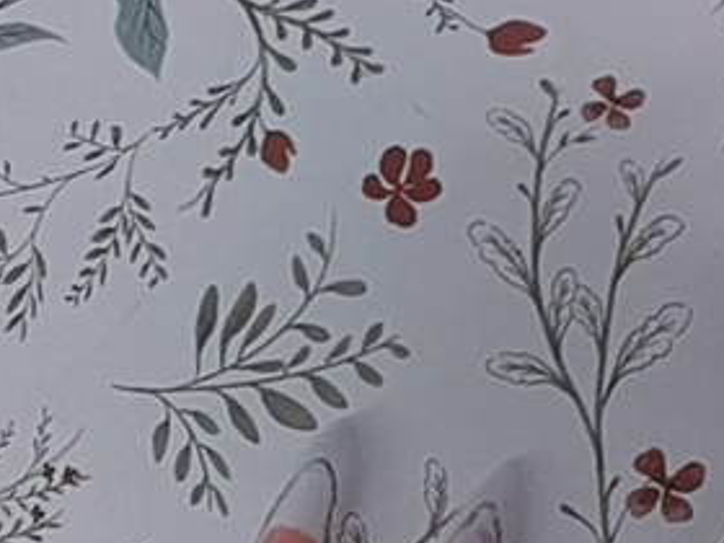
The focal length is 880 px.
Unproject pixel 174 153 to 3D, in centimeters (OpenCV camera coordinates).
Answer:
(-4.4, -2.7, 20.3)

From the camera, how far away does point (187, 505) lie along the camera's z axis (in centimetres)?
17.9

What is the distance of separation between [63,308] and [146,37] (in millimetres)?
71

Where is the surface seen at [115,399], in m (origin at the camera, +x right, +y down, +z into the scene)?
(-0.056, 0.028, 0.192)

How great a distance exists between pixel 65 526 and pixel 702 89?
0.547ft

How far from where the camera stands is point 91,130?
0.21m

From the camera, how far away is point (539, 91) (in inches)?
6.89

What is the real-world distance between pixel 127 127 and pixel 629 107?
11.9 cm

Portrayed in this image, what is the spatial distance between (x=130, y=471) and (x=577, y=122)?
120 mm

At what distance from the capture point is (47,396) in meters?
0.20

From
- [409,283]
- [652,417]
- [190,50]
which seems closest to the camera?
[652,417]

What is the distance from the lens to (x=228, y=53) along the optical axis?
8.11 inches

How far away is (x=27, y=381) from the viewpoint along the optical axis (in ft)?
0.66

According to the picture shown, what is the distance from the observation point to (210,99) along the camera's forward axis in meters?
0.20

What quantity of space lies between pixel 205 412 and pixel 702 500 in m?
0.10

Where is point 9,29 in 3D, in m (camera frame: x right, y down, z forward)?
(-0.105, -0.069, 0.239)

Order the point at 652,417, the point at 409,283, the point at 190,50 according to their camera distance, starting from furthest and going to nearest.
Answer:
the point at 190,50 > the point at 409,283 > the point at 652,417

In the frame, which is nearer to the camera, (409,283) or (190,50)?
(409,283)

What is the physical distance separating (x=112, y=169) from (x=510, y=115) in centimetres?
9.7

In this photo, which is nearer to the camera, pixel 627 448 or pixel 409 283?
pixel 627 448

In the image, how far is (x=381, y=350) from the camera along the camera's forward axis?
0.17m

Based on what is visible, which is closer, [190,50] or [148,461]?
[148,461]

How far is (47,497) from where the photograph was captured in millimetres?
192
